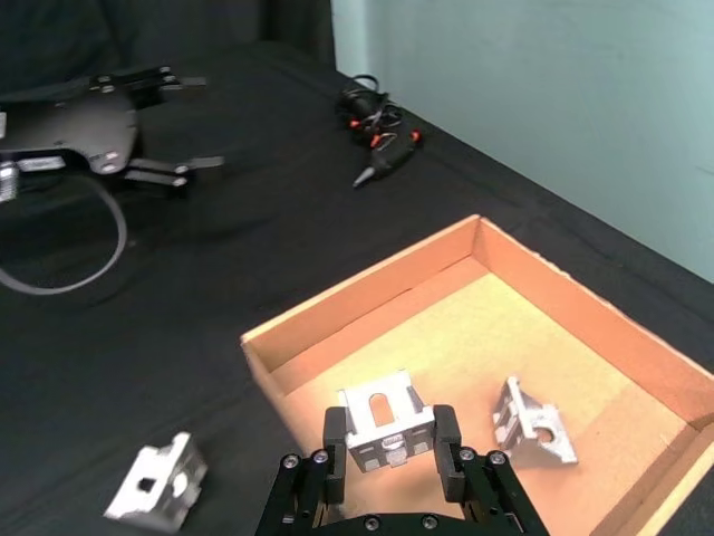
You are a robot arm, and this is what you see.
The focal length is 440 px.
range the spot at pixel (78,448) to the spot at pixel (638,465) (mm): 321
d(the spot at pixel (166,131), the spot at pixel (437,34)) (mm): 571
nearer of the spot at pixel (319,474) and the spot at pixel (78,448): spot at pixel (319,474)
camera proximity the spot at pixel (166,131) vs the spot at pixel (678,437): spot at pixel (678,437)
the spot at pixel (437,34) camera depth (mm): 835
